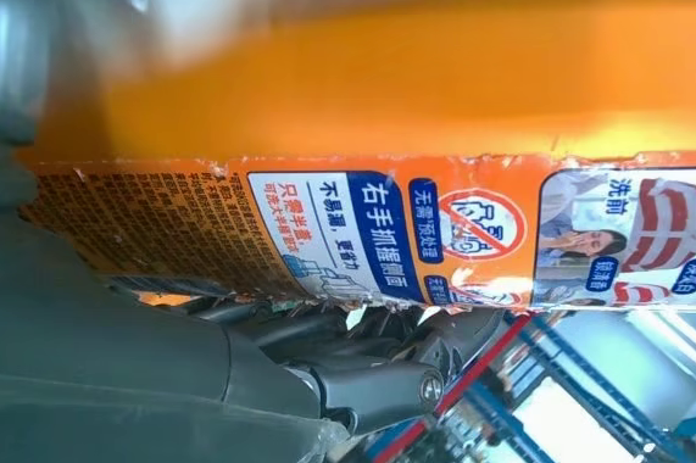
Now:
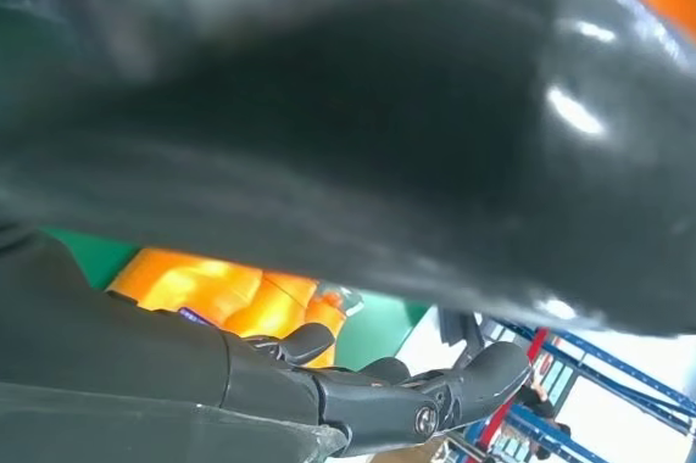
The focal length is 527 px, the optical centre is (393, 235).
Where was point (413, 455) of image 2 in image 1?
hidden
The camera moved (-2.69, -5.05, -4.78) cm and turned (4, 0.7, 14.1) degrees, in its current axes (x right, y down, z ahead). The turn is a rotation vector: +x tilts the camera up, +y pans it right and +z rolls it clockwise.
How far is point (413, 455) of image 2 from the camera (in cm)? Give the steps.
Same point in image 1: hidden, so can't triangulate
Depth ≈ 117.8 cm
